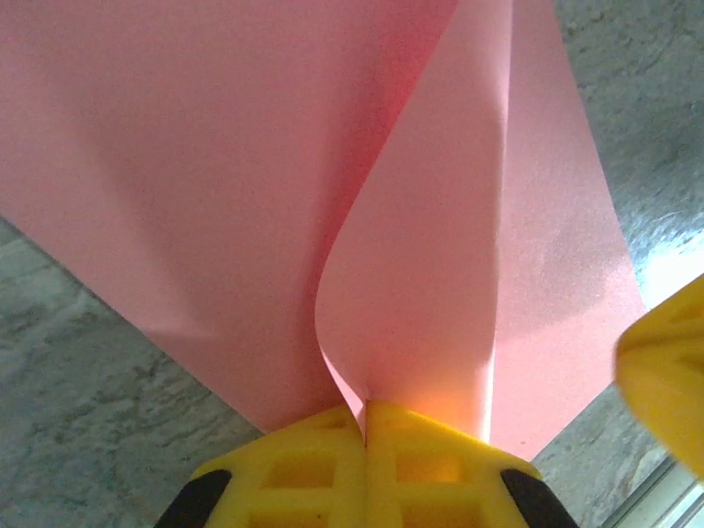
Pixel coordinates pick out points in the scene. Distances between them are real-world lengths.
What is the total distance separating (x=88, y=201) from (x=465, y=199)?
6.6cm

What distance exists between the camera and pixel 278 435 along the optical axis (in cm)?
7.5

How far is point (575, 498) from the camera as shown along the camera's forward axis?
140 mm

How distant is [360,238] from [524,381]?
0.209 ft

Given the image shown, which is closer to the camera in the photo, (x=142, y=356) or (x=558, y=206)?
(x=142, y=356)

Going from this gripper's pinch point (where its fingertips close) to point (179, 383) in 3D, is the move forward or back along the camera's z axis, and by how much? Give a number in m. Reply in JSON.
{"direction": "back", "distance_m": 0.018}

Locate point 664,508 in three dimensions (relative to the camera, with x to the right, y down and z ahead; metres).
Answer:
(0.123, 0.098, 0.171)

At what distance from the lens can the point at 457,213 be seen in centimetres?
8.8

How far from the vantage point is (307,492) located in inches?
2.31

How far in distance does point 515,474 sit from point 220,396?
0.051 meters

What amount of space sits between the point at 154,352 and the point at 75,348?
11 mm

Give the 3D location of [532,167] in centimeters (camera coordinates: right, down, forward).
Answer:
(3.8, -2.1, 9.2)

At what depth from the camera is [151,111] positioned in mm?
62

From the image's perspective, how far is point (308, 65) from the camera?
6.8 centimetres

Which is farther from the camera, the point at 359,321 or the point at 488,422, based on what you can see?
the point at 488,422

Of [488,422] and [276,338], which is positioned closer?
[276,338]

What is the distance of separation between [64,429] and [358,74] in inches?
2.98

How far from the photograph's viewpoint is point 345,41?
0.070m

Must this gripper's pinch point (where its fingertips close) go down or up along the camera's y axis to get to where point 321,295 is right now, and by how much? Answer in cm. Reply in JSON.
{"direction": "up", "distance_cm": 2.9}

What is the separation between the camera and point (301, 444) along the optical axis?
72 mm

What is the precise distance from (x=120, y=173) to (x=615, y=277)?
118 millimetres

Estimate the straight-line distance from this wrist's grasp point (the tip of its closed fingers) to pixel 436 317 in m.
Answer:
0.028

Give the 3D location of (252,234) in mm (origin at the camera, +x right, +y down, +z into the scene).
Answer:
(-18, -5, 73)

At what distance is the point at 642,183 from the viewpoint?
109 mm

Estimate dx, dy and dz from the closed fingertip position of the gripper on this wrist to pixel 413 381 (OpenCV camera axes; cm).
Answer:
(1.1, -0.9, 0.2)
